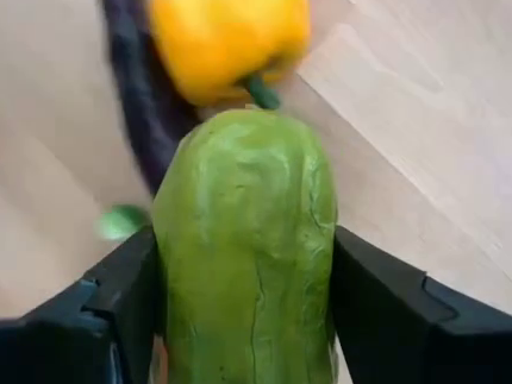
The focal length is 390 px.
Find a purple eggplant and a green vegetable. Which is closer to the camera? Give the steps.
Purple eggplant: pixel (138, 90), depth ~ 19.3 cm
Green vegetable: pixel (245, 251), depth ~ 8.1 cm
Compare the depths: 8.1 < 19.3
Closer to the camera: green vegetable
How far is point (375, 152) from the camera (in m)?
0.216
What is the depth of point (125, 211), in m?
0.234
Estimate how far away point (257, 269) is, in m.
0.081
